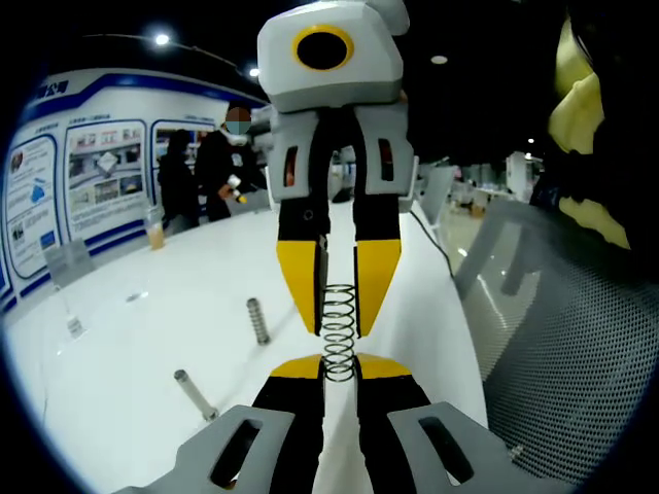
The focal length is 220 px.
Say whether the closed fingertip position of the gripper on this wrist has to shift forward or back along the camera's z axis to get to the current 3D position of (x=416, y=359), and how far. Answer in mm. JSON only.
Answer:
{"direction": "forward", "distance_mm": 75}

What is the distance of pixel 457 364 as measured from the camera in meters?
0.173

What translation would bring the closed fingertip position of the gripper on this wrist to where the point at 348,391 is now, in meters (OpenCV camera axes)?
(0.009, 0.064, 0.049)

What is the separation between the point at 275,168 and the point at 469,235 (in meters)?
3.610

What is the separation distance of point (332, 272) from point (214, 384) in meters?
0.285

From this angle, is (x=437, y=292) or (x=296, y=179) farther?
(x=437, y=292)

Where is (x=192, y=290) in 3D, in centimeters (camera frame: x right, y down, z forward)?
(-27.3, 7.3, 35.2)

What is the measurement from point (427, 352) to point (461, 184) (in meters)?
5.532

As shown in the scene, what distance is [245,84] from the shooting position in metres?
2.461

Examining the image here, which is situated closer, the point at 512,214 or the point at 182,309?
the point at 512,214

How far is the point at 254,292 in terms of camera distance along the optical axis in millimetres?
345

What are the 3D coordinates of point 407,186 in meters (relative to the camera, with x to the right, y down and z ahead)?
(0.035, -0.032, 0.098)

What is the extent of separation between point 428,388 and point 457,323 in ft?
0.361

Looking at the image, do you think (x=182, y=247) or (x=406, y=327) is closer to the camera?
(x=406, y=327)

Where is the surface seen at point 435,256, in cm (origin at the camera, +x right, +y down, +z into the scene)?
(22.5, 0.9, 45.1)

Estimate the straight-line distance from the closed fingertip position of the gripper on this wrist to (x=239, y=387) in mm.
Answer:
127

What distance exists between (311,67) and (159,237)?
0.910m

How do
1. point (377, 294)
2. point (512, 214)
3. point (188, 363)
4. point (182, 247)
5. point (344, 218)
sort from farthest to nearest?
point (344, 218), point (182, 247), point (512, 214), point (188, 363), point (377, 294)

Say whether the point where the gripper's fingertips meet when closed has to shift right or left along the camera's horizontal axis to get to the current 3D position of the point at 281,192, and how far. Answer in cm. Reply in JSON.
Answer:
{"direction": "left", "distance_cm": 3.1}

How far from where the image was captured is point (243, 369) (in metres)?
0.186

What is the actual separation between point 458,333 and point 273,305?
25.4cm

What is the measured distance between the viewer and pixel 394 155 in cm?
10.1

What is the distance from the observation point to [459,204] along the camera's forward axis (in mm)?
4540

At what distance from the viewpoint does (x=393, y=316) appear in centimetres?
26.6

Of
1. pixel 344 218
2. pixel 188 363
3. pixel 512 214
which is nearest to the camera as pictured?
pixel 188 363

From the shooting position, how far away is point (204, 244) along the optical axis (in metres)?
0.680

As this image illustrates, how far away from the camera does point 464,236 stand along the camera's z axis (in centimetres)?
296.4
